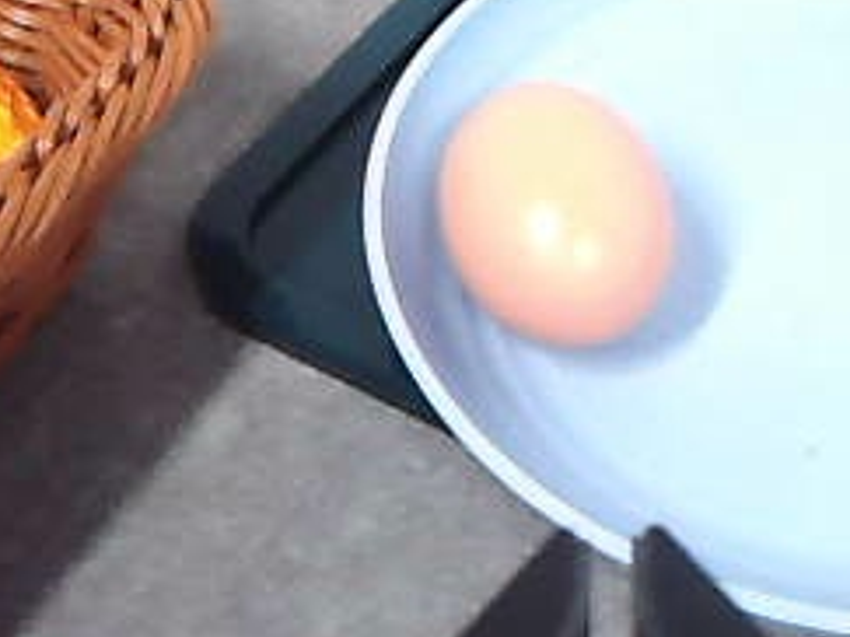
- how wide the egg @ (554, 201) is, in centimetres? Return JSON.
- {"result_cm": 4.3}
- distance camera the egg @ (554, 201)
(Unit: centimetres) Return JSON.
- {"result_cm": 28.2}
